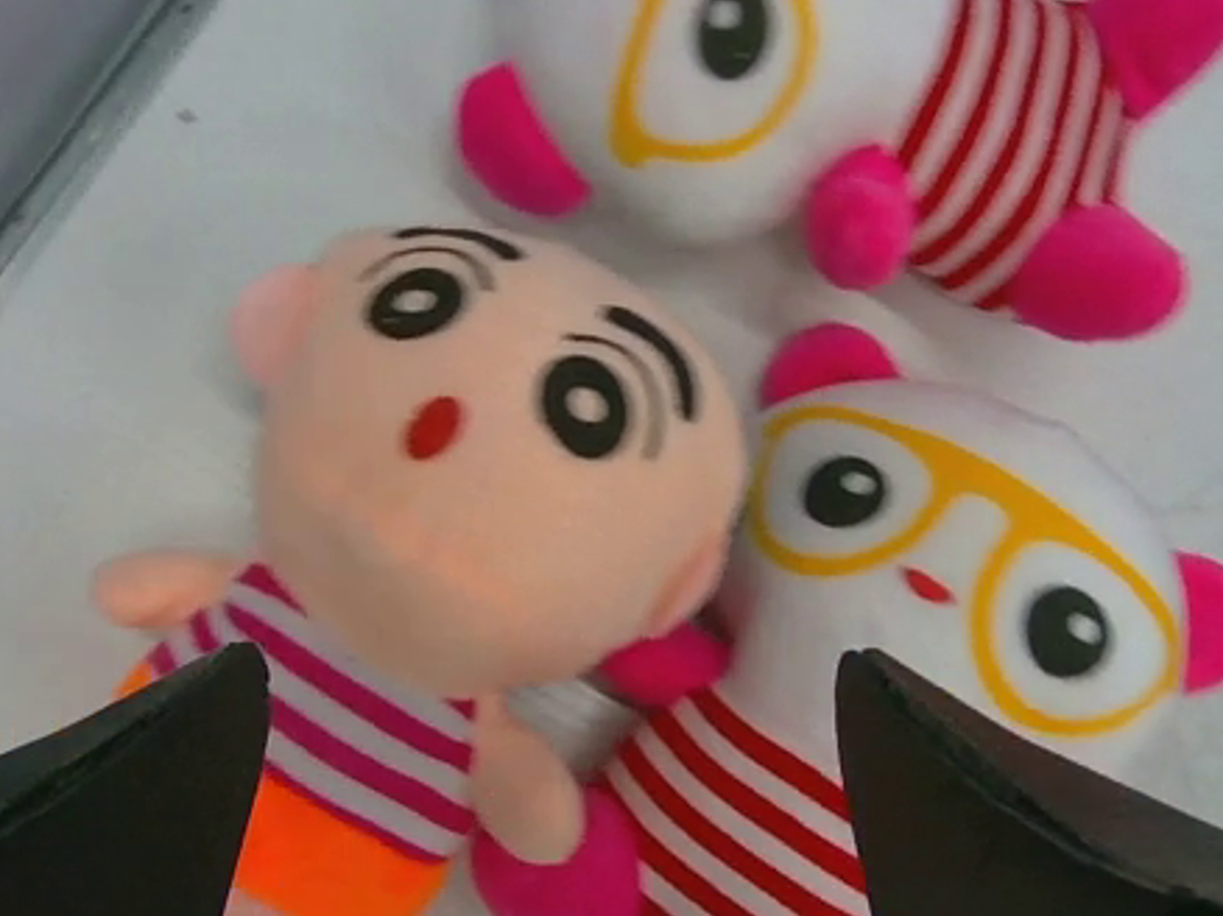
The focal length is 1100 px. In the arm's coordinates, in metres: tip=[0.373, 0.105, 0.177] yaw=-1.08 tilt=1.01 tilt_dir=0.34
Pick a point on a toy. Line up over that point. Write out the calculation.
Toy: pixel (749, 48)
Going straight down, the gripper lands at: (480, 666)
Offset right in the image ≈ 0.059 m
Offset up in the image ≈ 0.144 m
Image right, in the arm's axes = (cos(yaw), sin(yaw)) = (cos(-1.08), sin(-1.08)) = (0.471, -0.882)
Image up, in the arm's axes = (-sin(yaw), cos(yaw)) = (0.882, 0.471)
Move = offset right × image right + offset up × image up = 0.059 × (0.471, -0.882) + 0.144 × (0.882, 0.471) = (0.155, 0.016) m
Goal = tip + move = (0.373, 0.105) + (0.155, 0.016) = (0.528, 0.121) m
Length of the move = √(0.155² + 0.016²) = 0.156 m
Lined up before moving (within 0.02 m)? 0.156 ≥ 0.02, so no
